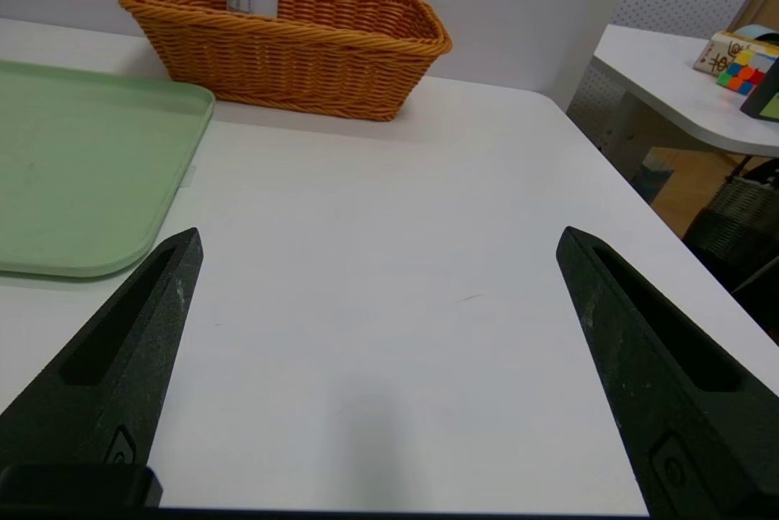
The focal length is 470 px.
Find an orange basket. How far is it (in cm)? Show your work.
Pixel: (298, 57)
Opposite edges: (161, 61), (435, 61)
Apparent size = 435 - 161 = 274 px
Real size: about 25.1 cm
Distance from the camera = focal length * real size / apparent size = 470 * 25.1 / 274 = 43.1 cm
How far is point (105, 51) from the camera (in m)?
0.517
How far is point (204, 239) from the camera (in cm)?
30.1
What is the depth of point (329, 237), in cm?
32.0
